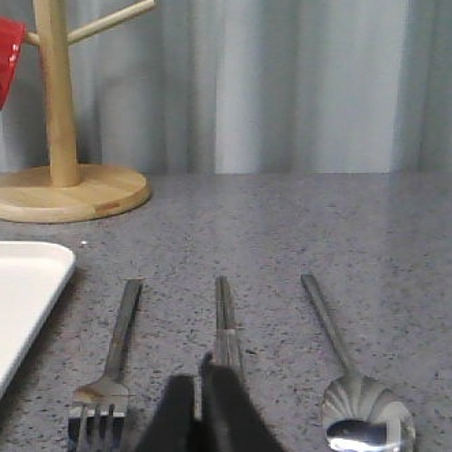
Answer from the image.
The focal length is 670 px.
* **the silver spoon alignment move from the tool axis:** right 0.07 metres and down 0.09 metres
* **the silver spoon forward distance from tips along the gripper's pointing direction:** 0.13 metres
* **range to the slim utensil handle at (132, 287) from gripper tips:** 0.30 metres
* **fingertip-to-fork at (100, 403) distance:** 0.16 metres
